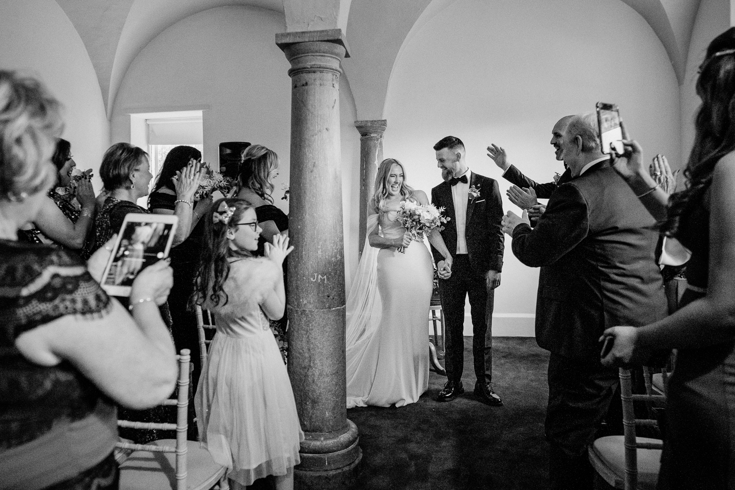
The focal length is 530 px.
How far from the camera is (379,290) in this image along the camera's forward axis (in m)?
4.71

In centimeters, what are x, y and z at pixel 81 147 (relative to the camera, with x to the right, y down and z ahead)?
(-394, -134, 731)

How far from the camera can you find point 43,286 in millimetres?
1007

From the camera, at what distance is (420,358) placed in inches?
184

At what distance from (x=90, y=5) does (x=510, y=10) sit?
5.43 m

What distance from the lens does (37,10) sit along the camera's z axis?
6289 millimetres

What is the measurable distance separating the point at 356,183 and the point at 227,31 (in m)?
2.97

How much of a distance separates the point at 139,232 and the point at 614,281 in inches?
75.2

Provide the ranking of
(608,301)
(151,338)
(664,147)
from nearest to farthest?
(151,338), (608,301), (664,147)

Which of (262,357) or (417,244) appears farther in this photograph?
(417,244)

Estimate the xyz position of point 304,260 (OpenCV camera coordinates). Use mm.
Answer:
(-371, 89, 3131)

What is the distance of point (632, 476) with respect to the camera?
1833 millimetres

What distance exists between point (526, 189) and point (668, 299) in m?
1.51

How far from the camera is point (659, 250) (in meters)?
2.62

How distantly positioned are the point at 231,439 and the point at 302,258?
1108mm

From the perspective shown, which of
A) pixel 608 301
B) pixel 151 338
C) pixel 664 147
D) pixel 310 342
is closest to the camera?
pixel 151 338

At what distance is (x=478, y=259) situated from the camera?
4.62 meters

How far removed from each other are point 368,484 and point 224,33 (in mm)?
6936

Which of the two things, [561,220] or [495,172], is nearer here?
[561,220]

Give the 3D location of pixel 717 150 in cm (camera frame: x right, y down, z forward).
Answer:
(85, -23, 129)

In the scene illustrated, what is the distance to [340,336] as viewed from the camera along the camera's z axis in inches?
127

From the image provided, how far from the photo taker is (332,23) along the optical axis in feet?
10.2
